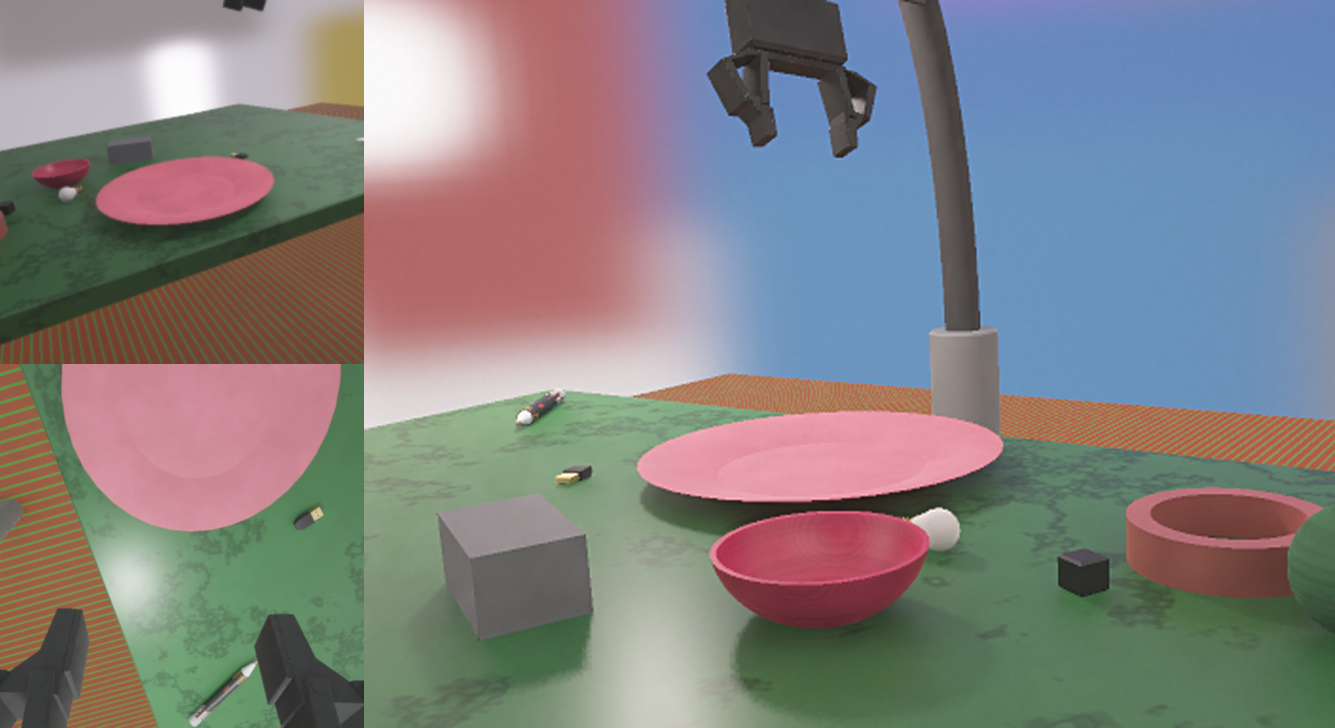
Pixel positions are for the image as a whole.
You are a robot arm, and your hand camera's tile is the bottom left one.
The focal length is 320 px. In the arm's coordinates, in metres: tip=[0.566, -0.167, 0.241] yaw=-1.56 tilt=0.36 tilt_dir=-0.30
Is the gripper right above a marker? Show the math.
Marker: pixel (221, 694)
Where the gripper would land: (137, 490)
Offset right in the picture ≈ 0.124 m
Offset up in the picture ≈ -0.302 m
Picture right, in the arm's axes = (cos(yaw), sin(yaw)) = (cos(-1.56), sin(-1.56)) = (0.011, -1.000)
Picture up, in the arm's axes = (-sin(yaw), cos(yaw)) = (1.000, 0.011)
Move = offset right × picture right + offset up × picture up = 0.124 × (0.011, -1.000) + (-0.302) × (1.000, 0.011) = (-0.301, -0.127) m
Target = tip + move = (0.566, -0.167) + (-0.301, -0.127) = (0.265, -0.294) m
Distance to move = √((-0.301)² + (-0.127)²) = 0.327 m
Lined up (within 0.02 m)? 0.327 ≥ 0.02, so no
